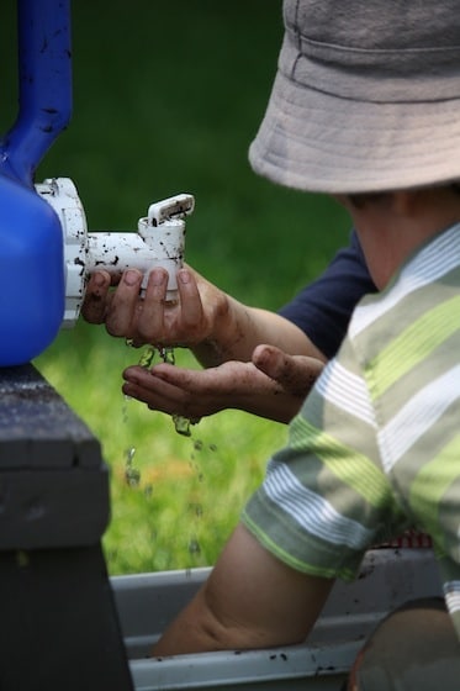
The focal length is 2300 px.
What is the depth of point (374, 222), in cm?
164.6
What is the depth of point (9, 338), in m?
1.624
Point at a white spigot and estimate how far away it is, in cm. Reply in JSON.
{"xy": [116, 244], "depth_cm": 188.9}
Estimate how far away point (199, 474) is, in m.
2.631
